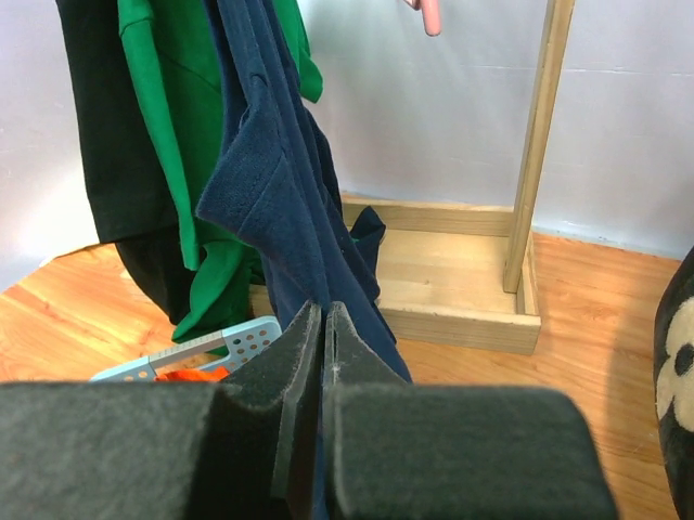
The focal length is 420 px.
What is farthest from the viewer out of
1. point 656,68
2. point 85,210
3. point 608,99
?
point 85,210

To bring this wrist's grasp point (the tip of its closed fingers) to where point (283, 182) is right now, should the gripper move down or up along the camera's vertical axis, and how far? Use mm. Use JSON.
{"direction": "up", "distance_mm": 54}

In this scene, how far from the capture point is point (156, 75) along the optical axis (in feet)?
0.89

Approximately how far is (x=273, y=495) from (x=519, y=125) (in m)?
0.66

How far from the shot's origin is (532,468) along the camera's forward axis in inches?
1.18

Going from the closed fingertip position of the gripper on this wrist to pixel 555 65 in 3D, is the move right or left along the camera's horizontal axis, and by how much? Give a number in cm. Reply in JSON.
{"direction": "right", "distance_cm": 20.3}

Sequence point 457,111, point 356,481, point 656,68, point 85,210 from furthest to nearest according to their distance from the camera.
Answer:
point 85,210 > point 457,111 > point 656,68 > point 356,481

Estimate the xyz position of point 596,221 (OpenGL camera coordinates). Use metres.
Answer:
(0.389, 0.055, -0.643)

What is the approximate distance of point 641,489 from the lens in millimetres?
371

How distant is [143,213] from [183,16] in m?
0.14

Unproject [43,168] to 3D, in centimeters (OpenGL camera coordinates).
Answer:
(-54.6, 16.2, -76.0)

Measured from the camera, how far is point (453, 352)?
50.7 centimetres

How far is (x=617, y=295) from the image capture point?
1.792 ft

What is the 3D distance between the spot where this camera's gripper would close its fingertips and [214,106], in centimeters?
21.8

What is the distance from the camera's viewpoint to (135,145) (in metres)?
0.30

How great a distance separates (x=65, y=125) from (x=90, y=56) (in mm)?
621

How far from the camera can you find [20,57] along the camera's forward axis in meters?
0.69

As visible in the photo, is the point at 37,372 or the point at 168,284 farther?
the point at 37,372

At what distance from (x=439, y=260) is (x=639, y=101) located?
1.062ft

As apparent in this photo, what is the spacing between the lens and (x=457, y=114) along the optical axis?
0.65 m

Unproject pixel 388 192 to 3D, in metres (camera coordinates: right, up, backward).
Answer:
(0.086, 0.124, -0.806)

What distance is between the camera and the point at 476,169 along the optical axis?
2.266 feet

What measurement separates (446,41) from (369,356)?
2.026 feet

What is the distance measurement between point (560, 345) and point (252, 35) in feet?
1.56

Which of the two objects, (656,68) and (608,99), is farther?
(608,99)

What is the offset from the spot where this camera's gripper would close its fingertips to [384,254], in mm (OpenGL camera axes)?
(70, 25, -510)

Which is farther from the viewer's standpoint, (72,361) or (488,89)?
(488,89)
